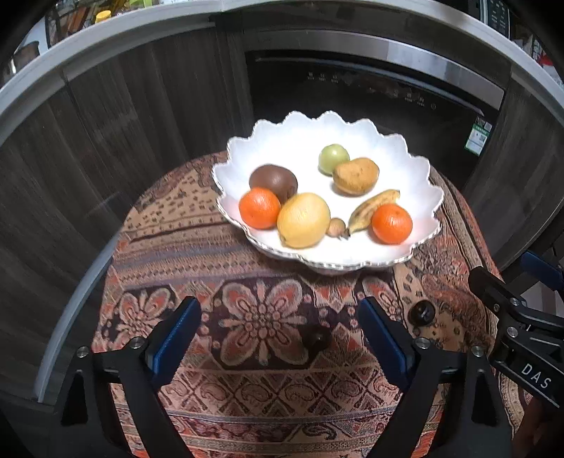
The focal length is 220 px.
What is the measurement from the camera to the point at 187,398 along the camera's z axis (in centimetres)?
15.8

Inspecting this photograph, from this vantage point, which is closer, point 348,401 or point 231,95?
point 348,401

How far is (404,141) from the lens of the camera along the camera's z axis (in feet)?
0.872

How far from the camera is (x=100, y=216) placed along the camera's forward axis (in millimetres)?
306

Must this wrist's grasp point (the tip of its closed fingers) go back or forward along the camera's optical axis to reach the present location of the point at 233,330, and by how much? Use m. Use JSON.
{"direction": "forward", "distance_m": 0.072}

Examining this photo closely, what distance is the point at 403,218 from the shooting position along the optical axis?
20.4 centimetres

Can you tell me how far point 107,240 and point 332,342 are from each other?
438 mm

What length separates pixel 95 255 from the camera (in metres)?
0.319

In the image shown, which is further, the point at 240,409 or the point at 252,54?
the point at 252,54

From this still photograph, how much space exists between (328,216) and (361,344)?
5.40 inches

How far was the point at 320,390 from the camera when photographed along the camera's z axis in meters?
0.163

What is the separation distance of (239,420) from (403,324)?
7.53 inches

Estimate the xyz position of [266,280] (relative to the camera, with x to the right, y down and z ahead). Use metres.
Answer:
(-0.014, 0.045, 0.234)

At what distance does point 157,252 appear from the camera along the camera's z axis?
260mm

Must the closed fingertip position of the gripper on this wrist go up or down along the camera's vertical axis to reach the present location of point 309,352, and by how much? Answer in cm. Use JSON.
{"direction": "down", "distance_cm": 7.4}

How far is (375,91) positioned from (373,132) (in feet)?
0.483

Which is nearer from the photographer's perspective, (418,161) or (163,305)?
(163,305)

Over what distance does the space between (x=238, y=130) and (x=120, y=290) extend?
1.751ft

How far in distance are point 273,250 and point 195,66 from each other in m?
0.461

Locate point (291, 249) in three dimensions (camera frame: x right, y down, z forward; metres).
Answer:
(0.012, 0.010, 0.229)

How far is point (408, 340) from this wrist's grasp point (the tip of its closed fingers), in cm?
8.0

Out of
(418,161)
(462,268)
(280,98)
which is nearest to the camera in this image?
(462,268)

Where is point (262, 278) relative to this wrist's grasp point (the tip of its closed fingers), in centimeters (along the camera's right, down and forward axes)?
(-1.8, 0.7, 10.5)

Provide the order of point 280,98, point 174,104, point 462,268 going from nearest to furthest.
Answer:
point 462,268 → point 174,104 → point 280,98

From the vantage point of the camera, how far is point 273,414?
15.1cm

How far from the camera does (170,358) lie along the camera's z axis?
0.235ft

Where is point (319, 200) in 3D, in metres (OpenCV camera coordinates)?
(0.041, -0.040, 0.220)
